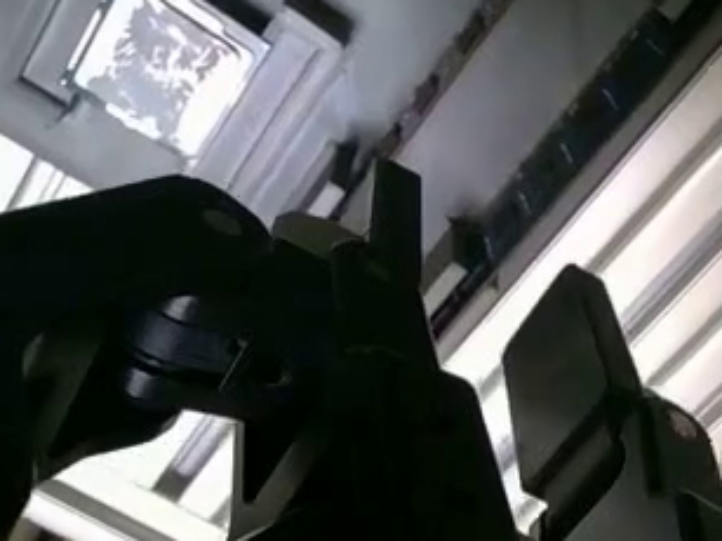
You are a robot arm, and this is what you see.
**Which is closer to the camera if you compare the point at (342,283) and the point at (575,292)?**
point at (342,283)

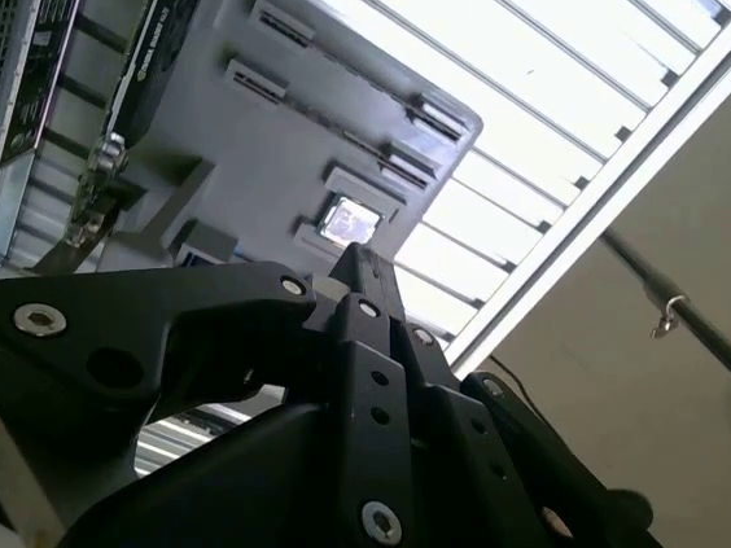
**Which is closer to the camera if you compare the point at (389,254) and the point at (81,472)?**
point at (81,472)

